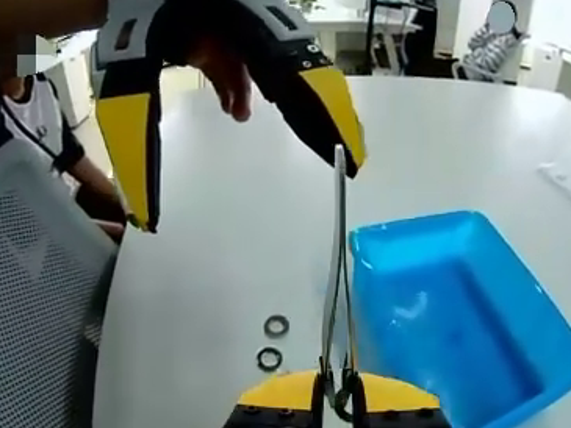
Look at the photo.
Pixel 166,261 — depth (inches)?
Pixel 166,261 lies at roughly 11.7 inches from the camera.
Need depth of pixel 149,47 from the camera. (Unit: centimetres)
Pixel 149,47 sits 11.6 centimetres from the camera.
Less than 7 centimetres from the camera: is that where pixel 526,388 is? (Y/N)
N
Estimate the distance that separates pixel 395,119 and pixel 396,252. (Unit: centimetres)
As the crow flies, pixel 395,119 to pixel 396,252 is 34.8 centimetres.
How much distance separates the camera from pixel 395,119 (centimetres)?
In camera coordinates, pixel 395,119 has a depth of 52.6 centimetres.
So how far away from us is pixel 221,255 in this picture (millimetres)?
Pixel 221,255 has a depth from the camera of 299 millimetres.
